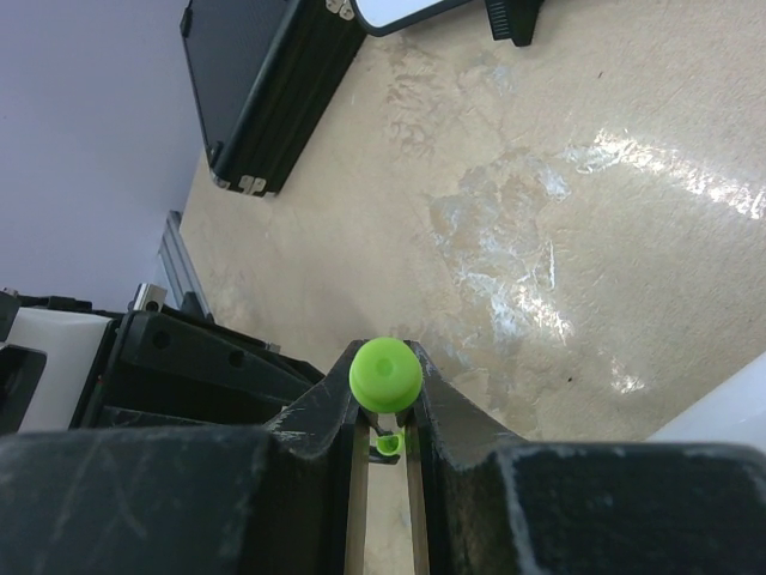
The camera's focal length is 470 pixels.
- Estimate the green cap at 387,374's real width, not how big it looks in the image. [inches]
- 0.5 in
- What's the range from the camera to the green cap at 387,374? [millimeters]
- 82 mm
